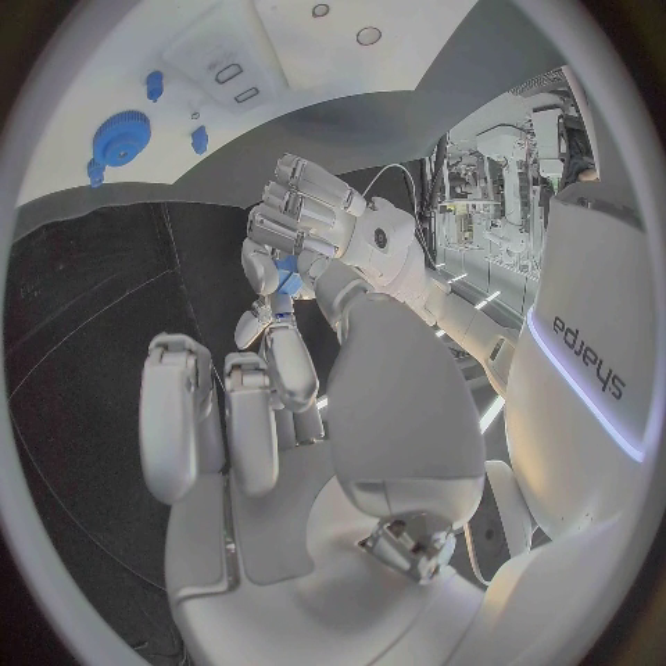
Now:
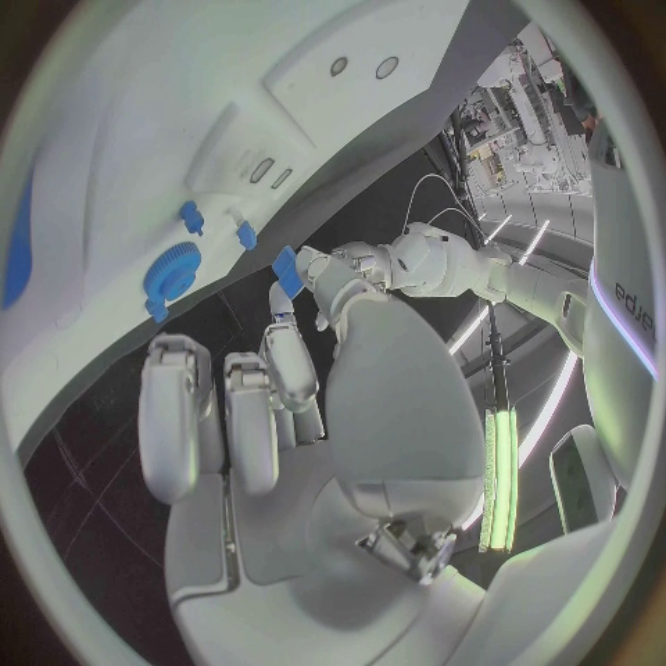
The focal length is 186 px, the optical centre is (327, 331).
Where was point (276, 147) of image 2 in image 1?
[248, 58]
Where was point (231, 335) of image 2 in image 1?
[166, 267]
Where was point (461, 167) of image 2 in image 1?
[430, 197]
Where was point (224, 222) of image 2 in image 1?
[181, 110]
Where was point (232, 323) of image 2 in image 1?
[171, 254]
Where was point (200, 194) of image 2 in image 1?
[168, 66]
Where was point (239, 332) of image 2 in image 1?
[175, 268]
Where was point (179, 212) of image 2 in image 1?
[146, 78]
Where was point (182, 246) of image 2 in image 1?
[138, 114]
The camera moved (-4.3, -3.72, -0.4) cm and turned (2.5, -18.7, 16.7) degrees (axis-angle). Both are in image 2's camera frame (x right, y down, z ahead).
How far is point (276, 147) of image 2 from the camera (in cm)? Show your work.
In image 1: (248, 58)
Lens distortion: too large to triangulate
Depth by eye ≈ 11.3 cm
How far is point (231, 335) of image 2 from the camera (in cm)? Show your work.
In image 1: (166, 267)
Lens distortion: too large to triangulate
Depth by eye ≈ 86.4 cm
